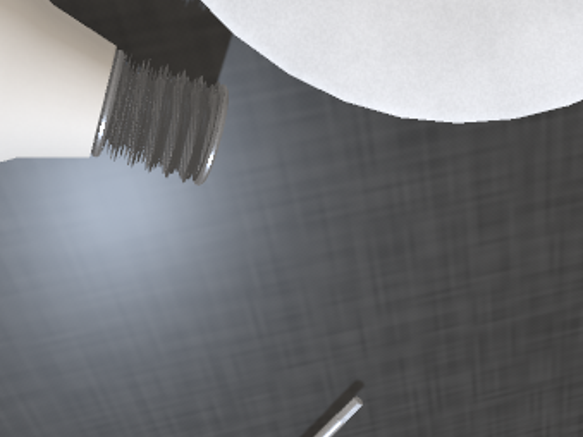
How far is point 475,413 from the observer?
0.279 m

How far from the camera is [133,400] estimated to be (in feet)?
0.839

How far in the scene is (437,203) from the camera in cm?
23.0

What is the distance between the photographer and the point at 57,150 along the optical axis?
17.4cm

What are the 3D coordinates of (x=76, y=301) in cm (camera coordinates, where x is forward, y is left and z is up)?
(23.4, 6.4, -2.5)

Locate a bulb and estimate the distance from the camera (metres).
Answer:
(14, 74), 0.160 metres

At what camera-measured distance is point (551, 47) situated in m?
0.193

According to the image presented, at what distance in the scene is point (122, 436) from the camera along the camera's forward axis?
0.864ft

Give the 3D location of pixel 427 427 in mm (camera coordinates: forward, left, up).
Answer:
(279, -52, -80)

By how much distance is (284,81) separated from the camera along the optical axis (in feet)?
0.679

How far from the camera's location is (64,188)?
0.216 m
